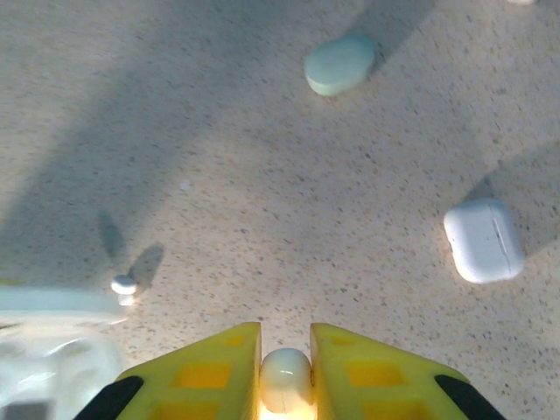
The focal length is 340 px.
To move the closed white case near column 483, row 239 away from the middle of the image, do I slide it left or right? right
Sorting detections by x descending, would the closed white case near column 483, row 239 come before or after an object sitting exactly at the image centre? before
